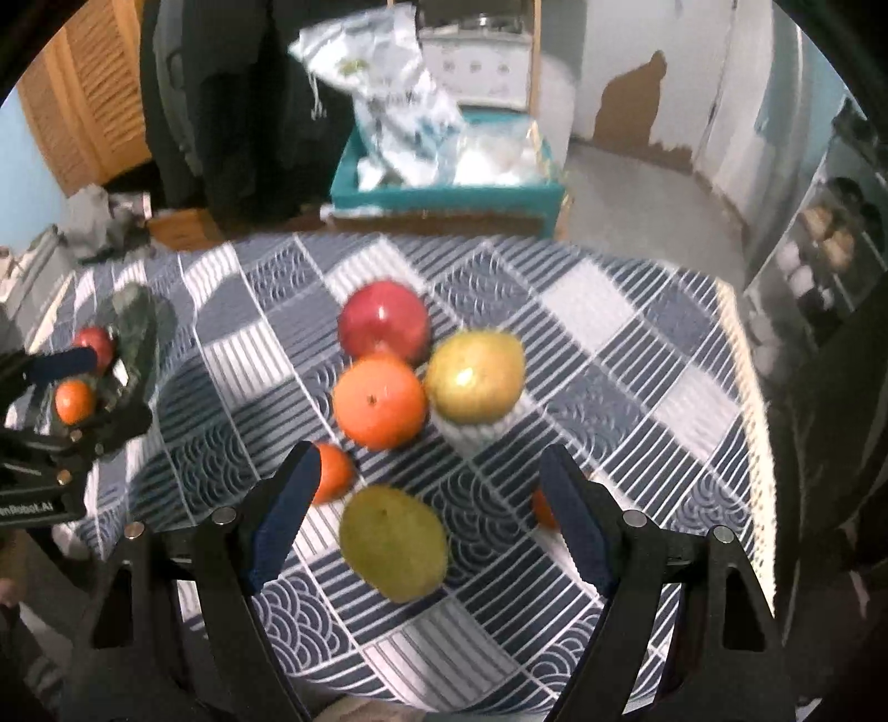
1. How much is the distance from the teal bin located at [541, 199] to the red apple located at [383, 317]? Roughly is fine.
Approximately 345 mm.
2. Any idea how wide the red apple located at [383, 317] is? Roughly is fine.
Approximately 68 mm.
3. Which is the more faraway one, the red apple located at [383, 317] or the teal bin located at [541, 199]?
The teal bin.
